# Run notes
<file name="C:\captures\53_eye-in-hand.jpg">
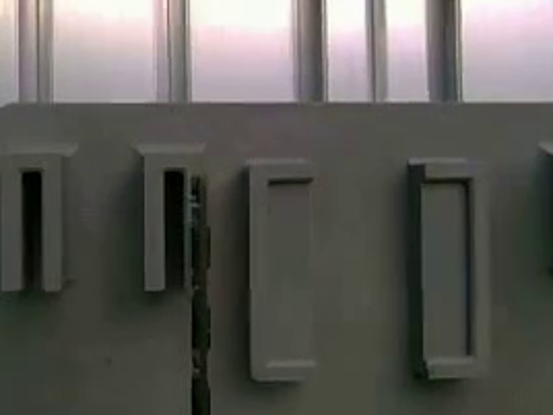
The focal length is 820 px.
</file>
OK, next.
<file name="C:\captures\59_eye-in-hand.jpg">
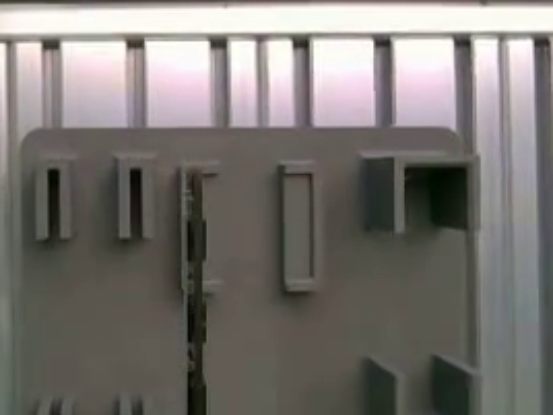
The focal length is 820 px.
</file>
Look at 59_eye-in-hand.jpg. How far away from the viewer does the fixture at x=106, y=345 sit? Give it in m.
0.375

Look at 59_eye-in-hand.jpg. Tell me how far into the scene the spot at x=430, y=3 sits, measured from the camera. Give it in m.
0.411

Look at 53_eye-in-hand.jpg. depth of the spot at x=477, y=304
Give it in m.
0.231

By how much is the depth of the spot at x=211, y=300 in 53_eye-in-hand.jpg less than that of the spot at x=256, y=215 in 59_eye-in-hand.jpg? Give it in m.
0.157

